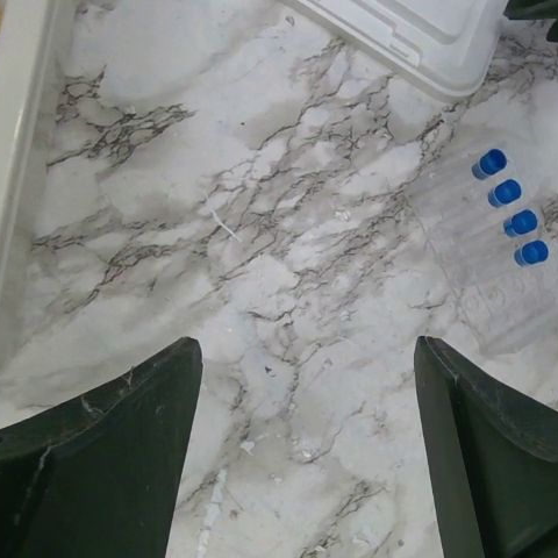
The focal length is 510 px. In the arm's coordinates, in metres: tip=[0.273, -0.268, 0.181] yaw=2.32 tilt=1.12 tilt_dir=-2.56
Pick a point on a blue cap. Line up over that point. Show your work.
Blue cap: pixel (506, 192)
Going straight down, the gripper lands at: (226, 373)
Error right in the picture ≈ 0.139 m
Error up in the picture ≈ 0.100 m
Picture right, in the arm's axes = (cos(yaw), sin(yaw)) = (cos(2.32), sin(2.32)) = (-0.681, 0.732)
Picture up, in the arm's axes = (-sin(yaw), cos(yaw)) = (-0.732, -0.681)
Move = error right × picture right + error up × picture up = 0.139 × (-0.681, 0.732) + 0.100 × (-0.732, -0.681) = (-0.168, 0.034) m
Goal = tip + move = (0.273, -0.268) + (-0.168, 0.034) = (0.105, -0.234) m
Distance to move = √((-0.168)² + 0.034²) = 0.171 m
Already lined up (within 0.02 m)? 0.171 ≥ 0.02, so no
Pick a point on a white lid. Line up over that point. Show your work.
White lid: pixel (430, 37)
Going straight down, the gripper lands at: (226, 373)
Error right in the picture ≈ 0.136 m
Error up in the picture ≈ 0.248 m
Picture right, in the arm's axes = (cos(yaw), sin(yaw)) = (cos(2.32), sin(2.32)) = (-0.681, 0.732)
Picture up, in the arm's axes = (-sin(yaw), cos(yaw)) = (-0.732, -0.681)
Move = error right × picture right + error up × picture up = 0.136 × (-0.681, 0.732) + 0.248 × (-0.732, -0.681) = (-0.274, -0.069) m
Goal = tip + move = (0.273, -0.268) + (-0.274, -0.069) = (-0.001, -0.337) m
Distance to move = √((-0.274)² + (-0.069)²) = 0.283 m
Already lined up (within 0.02 m)? 0.283 ≥ 0.02, so no
